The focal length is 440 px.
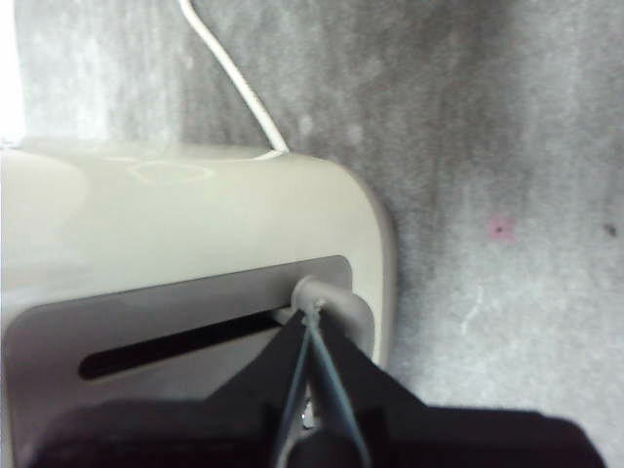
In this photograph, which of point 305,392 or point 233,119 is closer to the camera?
point 305,392

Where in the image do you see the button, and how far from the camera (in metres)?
(314,291), 0.141 metres

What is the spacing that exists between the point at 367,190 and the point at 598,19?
0.097 m

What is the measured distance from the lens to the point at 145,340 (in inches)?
4.52

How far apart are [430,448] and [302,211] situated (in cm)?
10.9

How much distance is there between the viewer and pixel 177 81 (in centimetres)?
35.0

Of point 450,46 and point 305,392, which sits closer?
point 305,392

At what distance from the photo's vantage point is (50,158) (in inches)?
4.86

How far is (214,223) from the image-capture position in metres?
0.131

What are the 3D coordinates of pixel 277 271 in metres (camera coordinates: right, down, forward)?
(-0.014, 0.013, 0.142)

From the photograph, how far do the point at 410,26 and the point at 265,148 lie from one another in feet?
0.387

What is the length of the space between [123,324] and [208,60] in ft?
0.820

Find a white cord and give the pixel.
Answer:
[235,77]

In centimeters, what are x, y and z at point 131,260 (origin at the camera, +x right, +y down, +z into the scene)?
(-4.8, 0.7, 11.3)

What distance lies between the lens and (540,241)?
0.512 feet

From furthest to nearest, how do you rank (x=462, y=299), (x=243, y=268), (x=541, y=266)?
(x=462, y=299), (x=541, y=266), (x=243, y=268)

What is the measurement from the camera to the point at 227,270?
5.10 inches

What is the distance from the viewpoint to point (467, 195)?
17.5 cm

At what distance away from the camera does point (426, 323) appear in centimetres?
19.6
